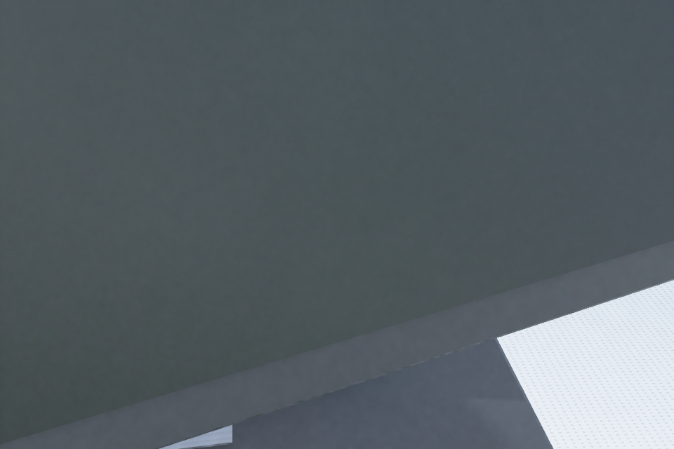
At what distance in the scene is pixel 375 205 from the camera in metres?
0.317

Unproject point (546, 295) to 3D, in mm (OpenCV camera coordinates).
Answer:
(50, 17, 363)

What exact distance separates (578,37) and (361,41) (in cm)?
6.6

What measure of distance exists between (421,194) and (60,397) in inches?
3.62

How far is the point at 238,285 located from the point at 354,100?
0.145ft

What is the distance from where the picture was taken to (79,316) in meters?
0.276

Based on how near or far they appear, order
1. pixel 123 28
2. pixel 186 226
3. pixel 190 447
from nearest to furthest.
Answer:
1. pixel 123 28
2. pixel 186 226
3. pixel 190 447

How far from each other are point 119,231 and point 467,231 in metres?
0.092

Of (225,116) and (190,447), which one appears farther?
(190,447)

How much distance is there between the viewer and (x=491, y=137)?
335mm

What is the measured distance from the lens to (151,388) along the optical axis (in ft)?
0.954

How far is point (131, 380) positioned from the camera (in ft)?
0.943

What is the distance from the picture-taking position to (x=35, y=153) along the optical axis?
261 millimetres

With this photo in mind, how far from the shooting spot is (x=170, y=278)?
287 mm

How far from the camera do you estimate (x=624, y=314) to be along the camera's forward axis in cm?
240.1

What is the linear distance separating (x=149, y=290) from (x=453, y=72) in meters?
0.083

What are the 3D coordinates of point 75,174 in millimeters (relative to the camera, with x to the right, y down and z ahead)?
(-46, -9, 268)

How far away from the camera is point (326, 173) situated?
306mm

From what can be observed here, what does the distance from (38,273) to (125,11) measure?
0.159ft

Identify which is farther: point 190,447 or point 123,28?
point 190,447

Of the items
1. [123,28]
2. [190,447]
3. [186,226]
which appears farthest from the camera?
[190,447]

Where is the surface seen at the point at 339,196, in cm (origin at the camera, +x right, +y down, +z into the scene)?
(0.1, -0.6, 31.0)
